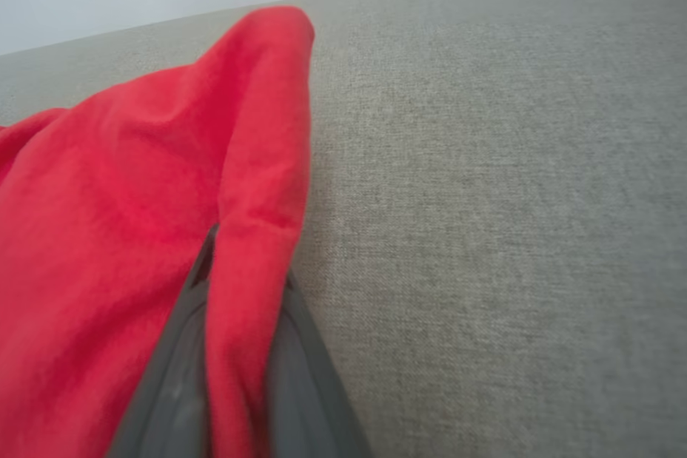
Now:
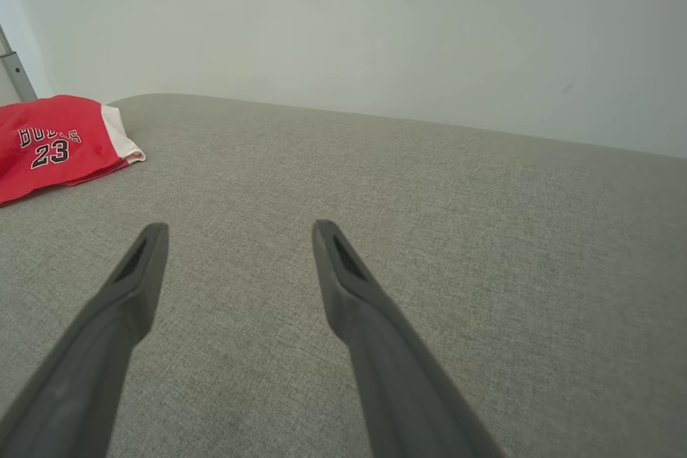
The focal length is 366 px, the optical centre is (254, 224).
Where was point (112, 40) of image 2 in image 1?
out of view
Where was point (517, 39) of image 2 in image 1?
out of view
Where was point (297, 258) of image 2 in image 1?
out of view
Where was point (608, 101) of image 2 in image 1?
out of view
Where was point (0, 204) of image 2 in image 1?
out of view
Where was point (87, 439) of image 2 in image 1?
on the gripper
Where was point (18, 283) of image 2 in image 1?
out of view
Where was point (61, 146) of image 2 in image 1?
out of view
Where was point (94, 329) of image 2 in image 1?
on the gripper
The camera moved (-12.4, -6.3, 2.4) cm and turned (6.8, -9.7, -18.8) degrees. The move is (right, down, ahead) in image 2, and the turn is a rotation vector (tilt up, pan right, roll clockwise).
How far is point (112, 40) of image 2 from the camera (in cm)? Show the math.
In image 1: out of view, so can't triangulate
Depth ≈ 76.0 cm
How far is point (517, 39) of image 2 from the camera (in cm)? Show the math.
In image 1: out of view, so can't triangulate
Depth ≈ 40.2 cm
